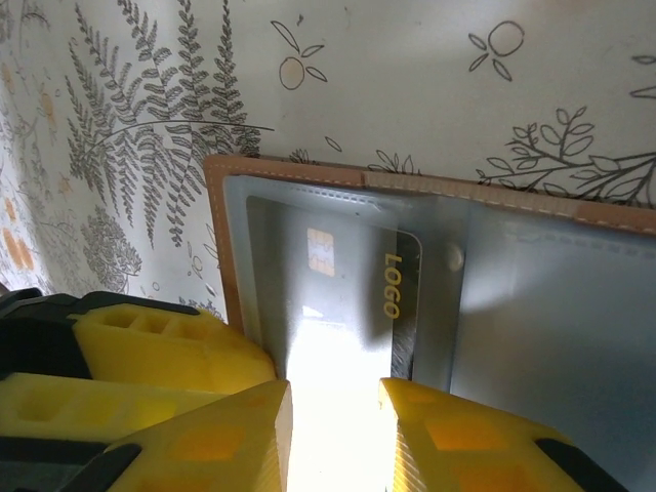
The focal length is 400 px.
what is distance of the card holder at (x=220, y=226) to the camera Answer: 5.2in.
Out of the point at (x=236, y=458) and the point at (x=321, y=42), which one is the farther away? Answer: The point at (x=321, y=42).
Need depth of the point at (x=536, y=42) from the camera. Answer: 2.6in.
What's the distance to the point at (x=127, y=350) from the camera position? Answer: 4.8in.
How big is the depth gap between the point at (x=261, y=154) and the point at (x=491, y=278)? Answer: 1.4in.
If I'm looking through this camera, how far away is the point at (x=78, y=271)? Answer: 10.2in.
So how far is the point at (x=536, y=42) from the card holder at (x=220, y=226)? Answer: 3.9in.
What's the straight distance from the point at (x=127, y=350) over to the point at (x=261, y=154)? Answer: 2.9in.
